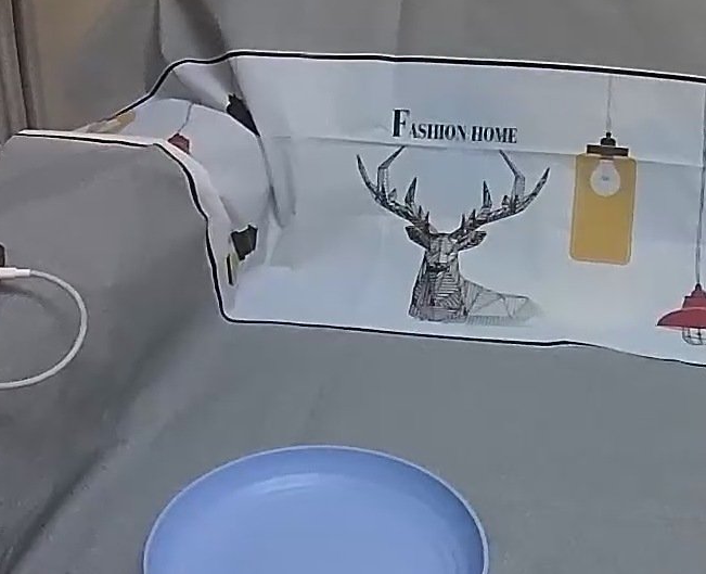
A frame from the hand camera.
Let me check the distance from pixel (197, 472) to pixel (175, 25). Answer in m. Number only.
Answer: 0.559
Work out how far pixel (175, 25) is from the camera's viewpoint. Answer in m. Number only.
Answer: 0.898
Estimate the extra distance from the camera to pixel (484, 321) compared with pixel (219, 447). Answer in m. Number only.
Answer: 0.162
